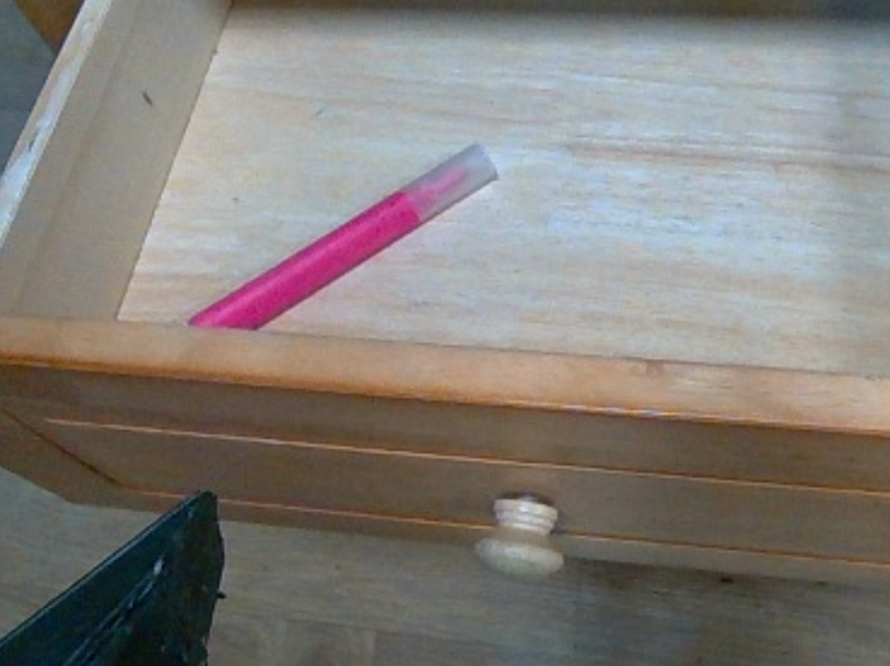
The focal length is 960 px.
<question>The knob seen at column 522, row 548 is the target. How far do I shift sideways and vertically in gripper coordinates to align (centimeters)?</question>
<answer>left 0.8 centimeters and down 11.3 centimeters</answer>
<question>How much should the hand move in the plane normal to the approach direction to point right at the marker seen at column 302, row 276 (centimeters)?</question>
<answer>left 8.5 centimeters and down 9.3 centimeters</answer>
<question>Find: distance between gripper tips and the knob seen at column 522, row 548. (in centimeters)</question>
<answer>about 15.9 centimeters</answer>
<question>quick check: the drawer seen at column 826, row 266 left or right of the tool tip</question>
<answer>right</answer>
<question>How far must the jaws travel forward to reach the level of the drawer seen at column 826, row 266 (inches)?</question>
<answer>about 8.5 inches</answer>
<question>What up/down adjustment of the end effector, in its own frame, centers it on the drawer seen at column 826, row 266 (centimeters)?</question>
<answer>down 8.5 centimeters</answer>
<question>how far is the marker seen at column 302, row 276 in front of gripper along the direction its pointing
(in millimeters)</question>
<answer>about 223 millimeters</answer>
